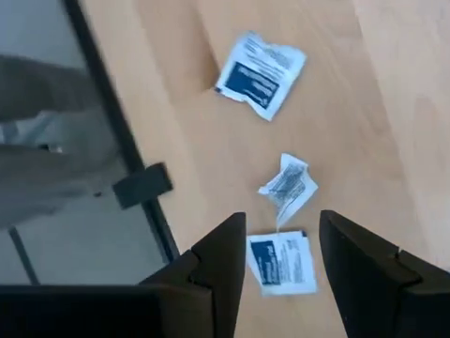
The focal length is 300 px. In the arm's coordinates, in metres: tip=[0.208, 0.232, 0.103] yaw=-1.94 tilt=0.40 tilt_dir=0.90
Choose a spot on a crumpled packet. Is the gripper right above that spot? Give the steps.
Crumpled packet: pixel (288, 185)
Going straight down, the gripper lands at: (326, 164)
Gap right in the image ≈ -0.023 m
Gap up in the image ≈ -0.015 m
Image right, in the arm's axes = (cos(yaw), sin(yaw)) = (cos(-1.94), sin(-1.94)) = (-0.361, -0.933)
Image up, in the arm's axes = (-sin(yaw), cos(yaw)) = (0.933, -0.361)
Move = gap right × image right + gap up × image up = -0.023 × (-0.361, -0.933) + (-0.015) × (0.933, -0.361) = (-0.006, 0.027) m
Target = tip + move = (0.208, 0.232) + (-0.006, 0.027) = (0.202, 0.259) m
Length of the move = √((-0.006)² + 0.027²) = 0.028 m
Lined up (within 0.02 m)? 0.028 ≥ 0.02, so no
